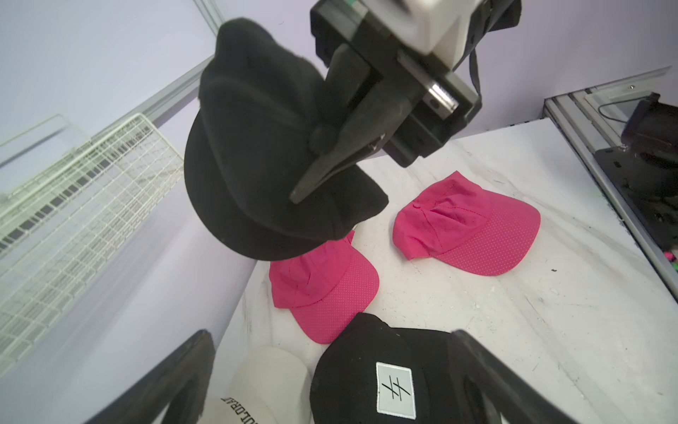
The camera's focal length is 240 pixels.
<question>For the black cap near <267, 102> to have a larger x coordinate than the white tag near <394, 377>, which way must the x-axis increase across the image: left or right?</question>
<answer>Left.</answer>
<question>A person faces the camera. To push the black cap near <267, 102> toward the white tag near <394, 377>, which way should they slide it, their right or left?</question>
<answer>Left.</answer>
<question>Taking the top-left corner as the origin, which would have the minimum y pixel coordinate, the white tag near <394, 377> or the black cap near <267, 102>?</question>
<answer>The black cap.</answer>
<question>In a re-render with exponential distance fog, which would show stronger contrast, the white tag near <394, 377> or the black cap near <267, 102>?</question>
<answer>The black cap.</answer>
